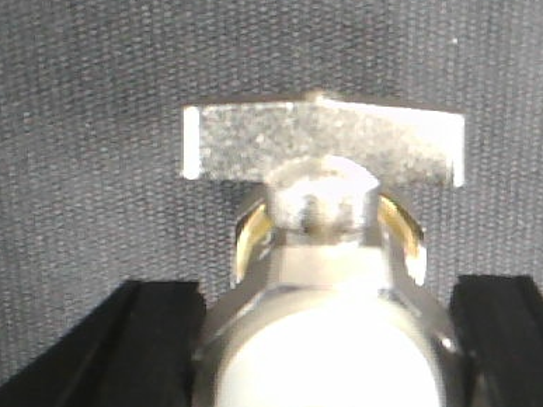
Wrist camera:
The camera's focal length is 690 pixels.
Is the spot at (498, 119) or the spot at (526, 344) the nearer one? -> The spot at (526, 344)
How much distance separates the camera from the silver valve at pixel (322, 149)? -> About 10.8 centimeters
What's the depth to the spot at (226, 41)? -> About 14.8 centimeters
Is the spot at (256, 337) more than 4 centimeters from where the picture was taken? -> Yes
how far the silver valve at pixel (322, 149) from the spot at (256, 337) -> About 3.2 centimeters
Straight-line distance, the spot at (226, 41) to the spot at (30, 155)? -> About 5.8 centimeters
Tell me the distance between the camera and the spot at (528, 251). -> About 16.2 centimeters
How far from the camera would you say the spot at (30, 155) is? -> About 17.2 centimeters
